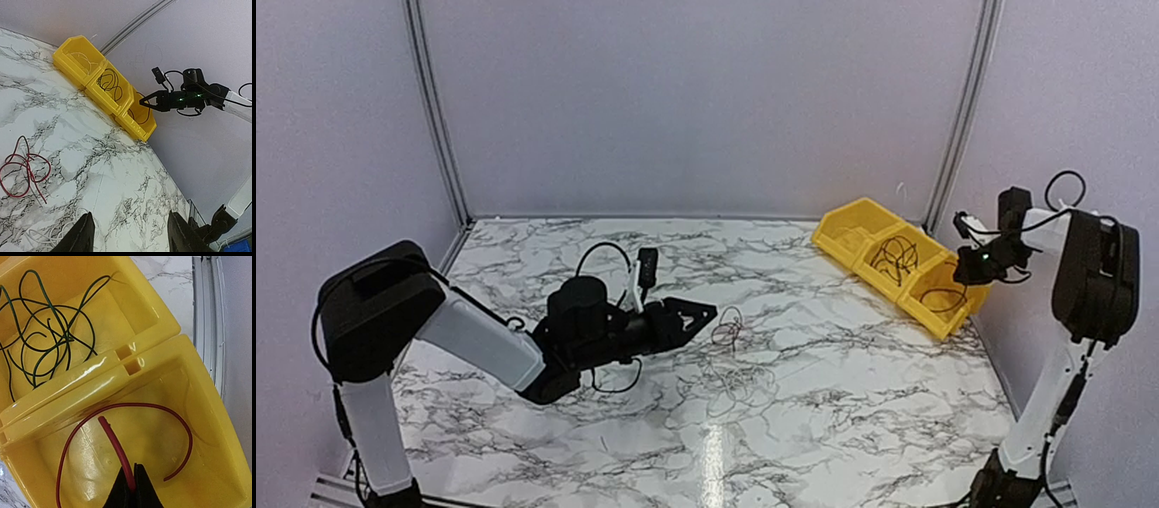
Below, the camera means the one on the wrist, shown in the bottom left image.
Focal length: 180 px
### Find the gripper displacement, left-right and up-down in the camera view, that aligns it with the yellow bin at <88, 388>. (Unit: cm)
left: 2.2; up: 4.5

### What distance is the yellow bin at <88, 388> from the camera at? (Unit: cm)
8.9

